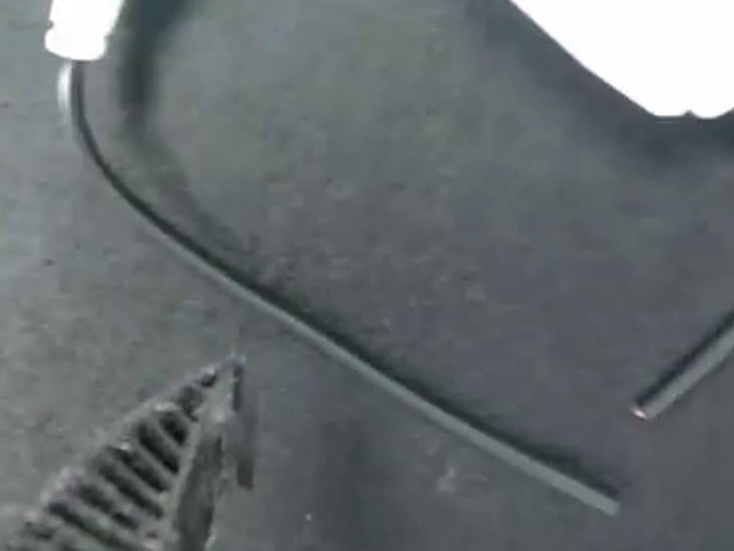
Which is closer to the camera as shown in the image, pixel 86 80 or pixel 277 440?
pixel 86 80

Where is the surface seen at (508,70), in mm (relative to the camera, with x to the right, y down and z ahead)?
(23, -33, 148)

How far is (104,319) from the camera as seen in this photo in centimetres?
16.0

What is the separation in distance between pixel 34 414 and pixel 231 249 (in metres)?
0.05

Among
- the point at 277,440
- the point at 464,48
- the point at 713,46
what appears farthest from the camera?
the point at 277,440

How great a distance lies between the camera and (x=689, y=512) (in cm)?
17.6

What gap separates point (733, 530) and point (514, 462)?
4.4 cm

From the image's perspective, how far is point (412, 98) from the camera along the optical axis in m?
0.15

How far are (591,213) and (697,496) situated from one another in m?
0.06

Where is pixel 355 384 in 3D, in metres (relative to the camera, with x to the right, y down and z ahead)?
(-0.002, 0.020, 0.166)

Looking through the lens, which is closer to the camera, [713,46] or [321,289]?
[713,46]

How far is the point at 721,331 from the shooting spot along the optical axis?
0.16 m

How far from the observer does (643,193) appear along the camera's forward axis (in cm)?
15.6

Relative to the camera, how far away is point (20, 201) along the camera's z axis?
15.3 cm

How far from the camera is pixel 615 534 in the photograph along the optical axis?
0.580 feet

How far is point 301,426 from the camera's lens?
168 millimetres

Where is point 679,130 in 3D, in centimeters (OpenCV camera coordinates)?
(5.1, -2.4, 15.2)

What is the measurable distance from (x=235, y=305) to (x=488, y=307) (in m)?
0.04

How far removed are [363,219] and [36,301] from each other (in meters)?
0.06

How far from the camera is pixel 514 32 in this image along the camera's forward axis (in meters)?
0.15

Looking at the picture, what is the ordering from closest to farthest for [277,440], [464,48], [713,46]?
[713,46] → [464,48] → [277,440]

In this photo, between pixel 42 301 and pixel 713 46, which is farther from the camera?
pixel 42 301

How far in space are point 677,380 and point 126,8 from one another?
115mm
